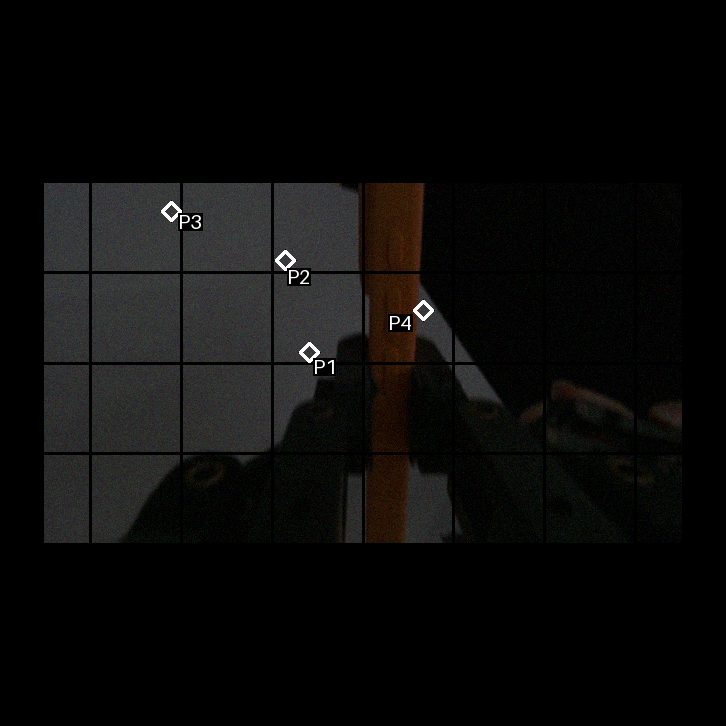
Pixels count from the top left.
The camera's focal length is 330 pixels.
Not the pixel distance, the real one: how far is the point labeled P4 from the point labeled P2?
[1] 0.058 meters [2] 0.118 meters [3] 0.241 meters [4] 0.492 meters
[3] 0.241 meters

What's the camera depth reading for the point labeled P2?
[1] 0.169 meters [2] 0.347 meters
[2] 0.347 meters

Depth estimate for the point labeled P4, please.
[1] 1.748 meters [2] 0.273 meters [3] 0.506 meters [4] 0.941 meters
[3] 0.506 meters

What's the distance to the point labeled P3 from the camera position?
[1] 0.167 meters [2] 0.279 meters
[2] 0.279 meters

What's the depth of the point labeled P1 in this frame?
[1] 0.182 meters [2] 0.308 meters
[2] 0.308 meters

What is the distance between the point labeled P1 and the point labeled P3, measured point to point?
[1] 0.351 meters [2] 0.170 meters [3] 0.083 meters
[2] 0.170 meters

